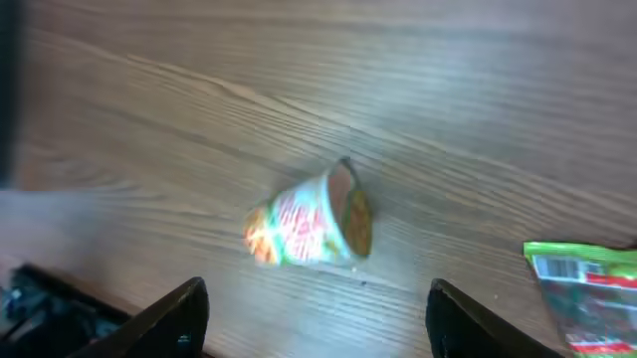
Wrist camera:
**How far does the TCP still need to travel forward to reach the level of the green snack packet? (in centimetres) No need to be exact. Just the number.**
15

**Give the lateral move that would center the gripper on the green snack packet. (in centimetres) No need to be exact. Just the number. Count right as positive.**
24

